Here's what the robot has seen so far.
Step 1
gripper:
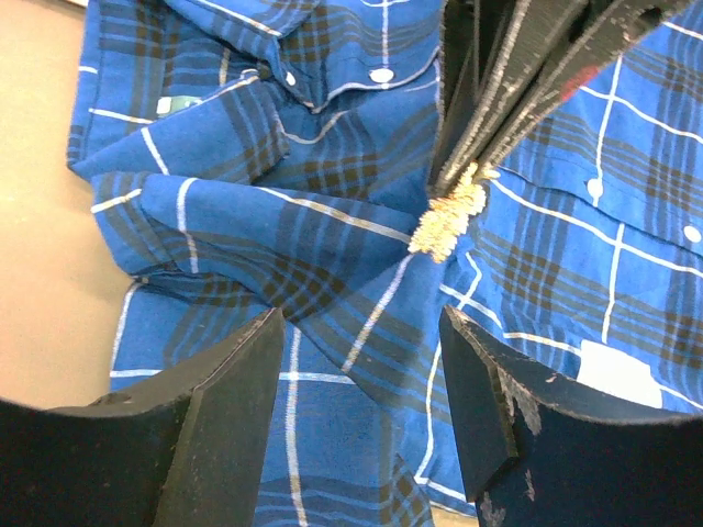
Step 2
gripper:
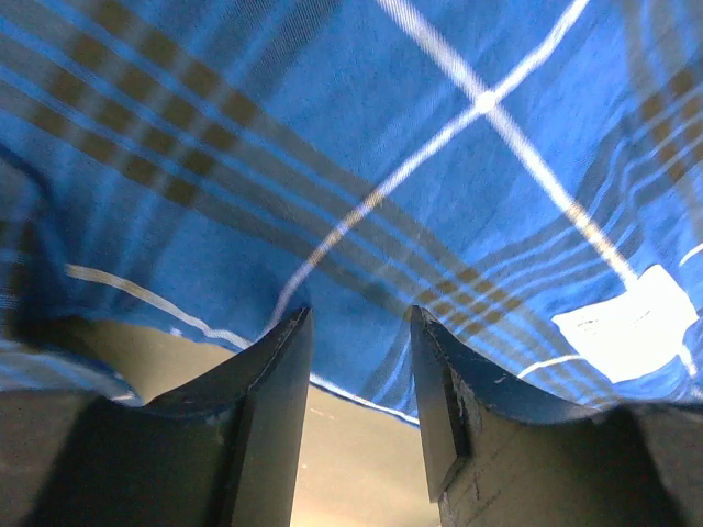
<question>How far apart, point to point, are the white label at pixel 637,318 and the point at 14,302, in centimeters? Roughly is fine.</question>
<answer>22cm</answer>
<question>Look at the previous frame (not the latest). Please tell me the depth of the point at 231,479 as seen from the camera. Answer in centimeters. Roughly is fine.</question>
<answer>9cm</answer>
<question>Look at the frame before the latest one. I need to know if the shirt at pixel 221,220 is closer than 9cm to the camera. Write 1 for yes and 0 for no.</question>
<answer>0</answer>
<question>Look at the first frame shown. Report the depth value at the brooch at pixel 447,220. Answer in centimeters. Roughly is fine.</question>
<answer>15cm</answer>
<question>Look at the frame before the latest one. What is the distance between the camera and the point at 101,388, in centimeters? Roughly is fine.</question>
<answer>23cm</answer>
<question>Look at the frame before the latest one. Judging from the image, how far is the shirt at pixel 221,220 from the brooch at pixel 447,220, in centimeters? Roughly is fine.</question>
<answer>11cm</answer>
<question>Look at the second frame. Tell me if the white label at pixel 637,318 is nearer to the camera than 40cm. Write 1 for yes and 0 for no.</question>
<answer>1</answer>
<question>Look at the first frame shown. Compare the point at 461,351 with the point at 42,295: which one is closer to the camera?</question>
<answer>the point at 461,351</answer>
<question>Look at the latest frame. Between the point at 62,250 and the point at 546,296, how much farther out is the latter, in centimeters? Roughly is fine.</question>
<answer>5cm</answer>
